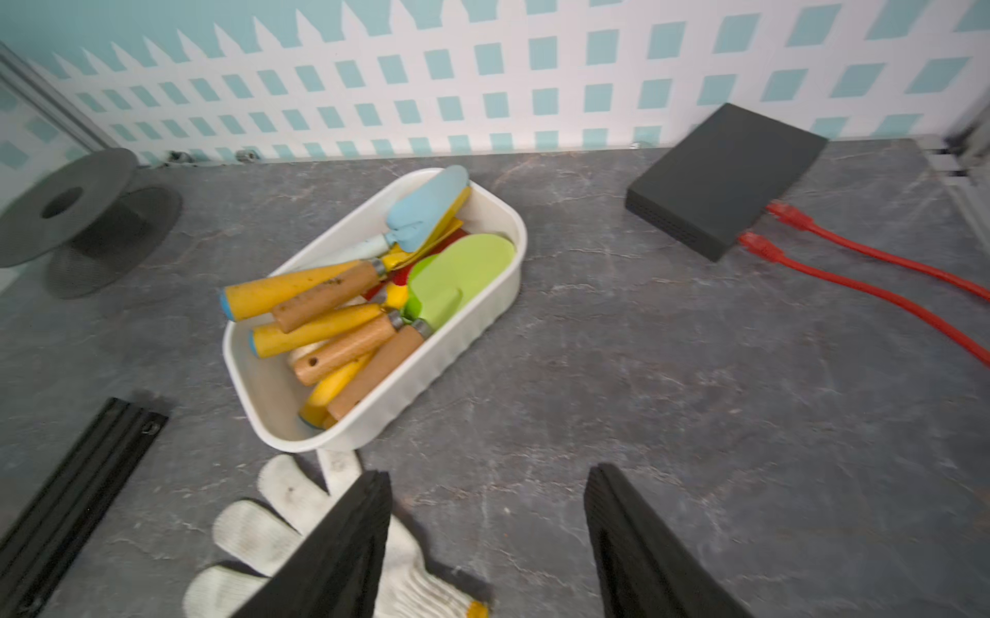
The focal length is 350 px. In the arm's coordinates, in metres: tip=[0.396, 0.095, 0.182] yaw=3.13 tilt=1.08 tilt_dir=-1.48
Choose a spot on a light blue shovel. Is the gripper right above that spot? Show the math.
Light blue shovel: pixel (429, 207)
Spot straight below the gripper: (534, 533)
Gap right in the picture ≈ -0.078 m
Gap up in the picture ≈ 0.237 m
Picture right, in the arm's axes = (cos(yaw), sin(yaw)) = (cos(3.13), sin(3.13)) = (-1.000, 0.012)
Picture up, in the arm's axes = (-sin(yaw), cos(yaw)) = (-0.012, -1.000)
Move = gap right · picture right + gap up · picture up = -0.078 · (-1.000, 0.012) + 0.237 · (-0.012, -1.000) = (0.075, -0.238) m
Target = tip + move = (0.396, 0.095) + (0.075, -0.238) = (0.471, -0.143) m
Distance to move = √(0.075² + (-0.238)²) = 0.250 m
Lined up (within 0.02 m)? 0.250 ≥ 0.02, so no
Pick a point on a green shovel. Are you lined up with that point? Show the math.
Green shovel: pixel (460, 269)
Spot straight below the gripper: (534, 533)
Gap right in the picture ≈ -0.046 m
Gap up in the picture ≈ 0.171 m
Picture right, in the arm's axes = (cos(yaw), sin(yaw)) = (cos(3.13), sin(3.13)) = (-1.000, 0.012)
Picture up, in the arm's axes = (-sin(yaw), cos(yaw)) = (-0.012, -1.000)
Move = gap right · picture right + gap up · picture up = -0.046 · (-1.000, 0.012) + 0.171 · (-0.012, -1.000) = (0.044, -0.172) m
Target = tip + move = (0.396, 0.095) + (0.044, -0.172) = (0.440, -0.077) m
Distance to move = √(0.044² + (-0.172)²) = 0.178 m
Lined up (within 0.02 m)? 0.178 ≥ 0.02, so no
